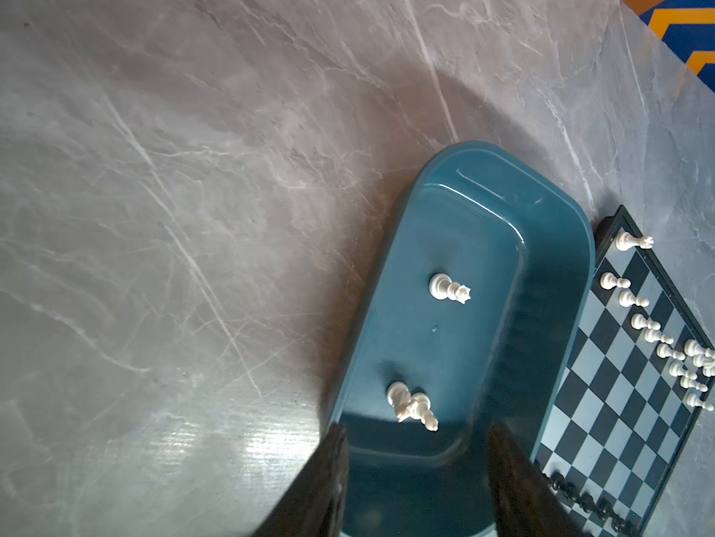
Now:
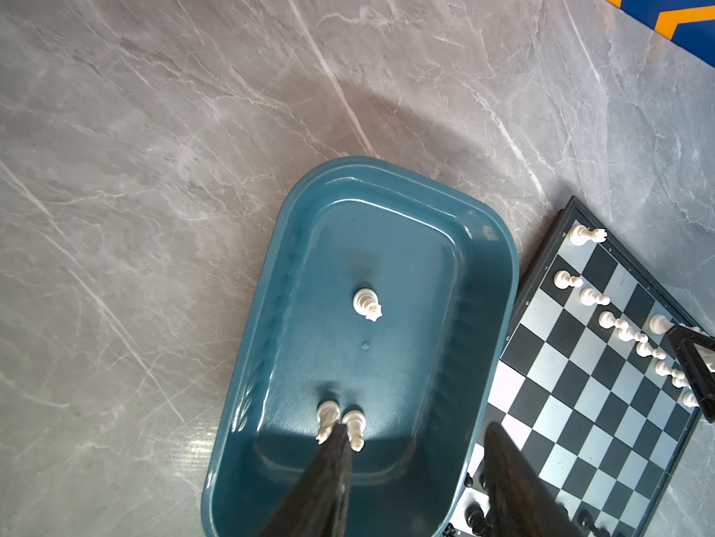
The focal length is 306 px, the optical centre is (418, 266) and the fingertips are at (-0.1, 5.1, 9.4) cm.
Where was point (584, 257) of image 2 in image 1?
[625, 262]
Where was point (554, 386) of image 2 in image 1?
[591, 380]
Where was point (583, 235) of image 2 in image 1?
[629, 241]
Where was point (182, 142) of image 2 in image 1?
[289, 107]
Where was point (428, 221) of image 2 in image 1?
[502, 215]
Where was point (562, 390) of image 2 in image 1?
[597, 385]
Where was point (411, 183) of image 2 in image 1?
[519, 175]
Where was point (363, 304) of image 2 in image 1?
[448, 287]
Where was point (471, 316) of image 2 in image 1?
[536, 308]
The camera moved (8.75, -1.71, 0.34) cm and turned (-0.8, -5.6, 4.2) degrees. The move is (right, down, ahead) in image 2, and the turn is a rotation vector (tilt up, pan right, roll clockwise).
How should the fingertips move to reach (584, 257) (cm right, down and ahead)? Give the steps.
Same point in image 1: (625, 262)
Lens distortion: small
Without the rotation = (625, 262) rotated by (0.8, 5.6, -4.2) degrees = (671, 240)
Parallax in x = 671 - 584 = 87 px
Pixels from centre = 671 - 418 = 253 px
Depth = (focal length × move right - pixels from centre × move ahead) / parallax = (306 × 8.75 - 253 × 0.34) / 87 = (2677.5 - 86.02) / 87 = 2591.48 / 87 = 29.8 cm
Right of the camera = (x - centre x) × depth / focal length = (584 - 418) × 29.8 / 306 = 16.2 cm
Down from the camera = (y - centre y) × depth / focal length = (257 - 266) × 29.8 / 306 = -0.9 cm
Offset = (right, down, depth) - fingertips = (16.2, -0.9, 29.8) - (-0.1, 5.1, 9.4) = (16.3, -6.0, 20.4) cm
If I closed now, would that point be between the fingertips? no
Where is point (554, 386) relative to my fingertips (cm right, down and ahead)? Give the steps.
Same point in image 1: (591, 380)
Lens distortion: small
Without the rotation = (591, 380) rotated by (0.8, 5.6, -4.2) degrees = (640, 368)
Parallax in x = 640 - 554 = 86 px
Pixels from centre = 640 - 418 = 222 px
Depth = (focal length × move right - pixels from centre × move ahead) / parallax = (306 × 8.75 - 222 × 0.34) / 86 = (2677.5 - 75.48) / 86 = 2602.02 / 86 = 30.3 cm
Right of the camera ≈ 13.4 cm
Down from the camera ≈ 11.1 cm
Offset = (right, down, depth) - fingertips = (13.4, 11.1, 30.3) - (-0.1, 5.1, 9.4) = (13.5, 6.0, 20.9) cm
If I closed now, would that point be between the fingertips? no
